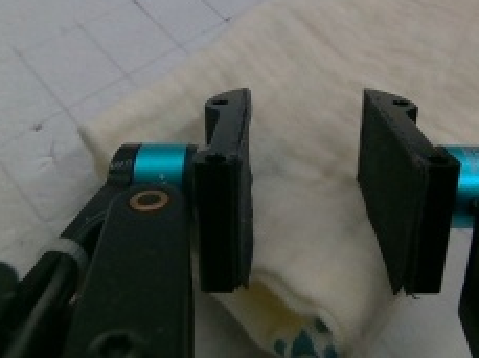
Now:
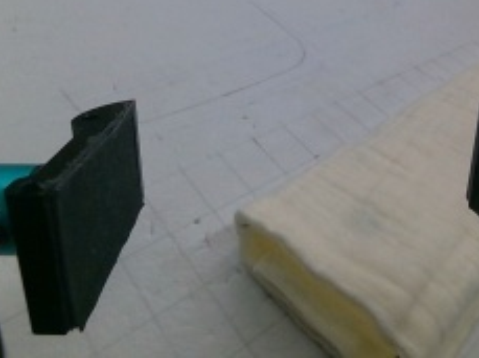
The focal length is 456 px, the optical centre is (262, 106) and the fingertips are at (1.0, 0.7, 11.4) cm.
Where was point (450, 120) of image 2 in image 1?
out of view
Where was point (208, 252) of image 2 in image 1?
[53, 171]
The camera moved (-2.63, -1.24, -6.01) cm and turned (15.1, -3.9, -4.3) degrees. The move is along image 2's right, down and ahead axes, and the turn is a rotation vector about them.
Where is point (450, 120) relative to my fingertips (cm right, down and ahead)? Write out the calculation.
Same point in image 1: out of view, so can't triangulate
Depth by eye ~ 21.7 cm
Right of the camera = (x - centre x) * depth / focal length = (450 - 262) * 21.7 / 456 = 8.9 cm
Down from the camera = (y - centre y) * depth / focal length = (120 - 106) * 21.7 / 456 = 0.7 cm
Offset = (right, down, depth) - fingertips = (8.9, 0.7, 21.7) - (1.0, 0.7, 11.4) = (7.9, 0.0, 10.3) cm
Between the fingers? no
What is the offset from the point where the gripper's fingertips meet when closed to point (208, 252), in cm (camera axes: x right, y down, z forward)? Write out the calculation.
Same point in image 1: (53, 171)
Lens distortion: small
Corrected for the turn = (53, 171) rotated by (-15.1, 3.9, 4.3) degrees = (67, 281)
Disparity in x = 67 - 208 = -141 px
Pixels from centre = 67 - 262 = -195 px
Depth = (focal length * move right - pixels from centre * move ahead) / disparity = (456 * (-2.63) - (-195) * (-6.01)) / (-141) = (-1199.28 - 1171.95) / (-141) = -2371.23 / (-141) = 16.8 cm
Right of the camera = (x - centre x) * depth / focal length = (208 - 262) * 16.8 / 456 = -2.0 cm
Down from the camera = (y - centre y) * depth / focal length = (252 - 106) * 16.8 / 456 = 5.4 cm
Offset = (right, down, depth) - fingertips = (-2.0, 5.4, 16.8) - (1.0, 0.7, 11.4) = (-3.0, 4.7, 5.4) cm
Between the fingers? no
